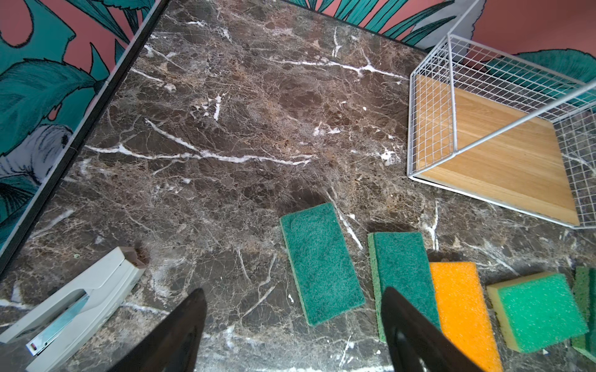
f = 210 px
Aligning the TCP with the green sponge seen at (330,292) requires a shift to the right.
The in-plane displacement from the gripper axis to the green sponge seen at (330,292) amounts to 4.6cm to the right and 12.7cm down.
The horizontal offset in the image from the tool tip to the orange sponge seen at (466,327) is 21.2cm to the right.
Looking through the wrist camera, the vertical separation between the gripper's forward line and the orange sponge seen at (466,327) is 17.4cm down.
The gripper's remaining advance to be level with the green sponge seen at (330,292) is 9.7cm.
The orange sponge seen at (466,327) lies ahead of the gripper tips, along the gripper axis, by 8.6cm.
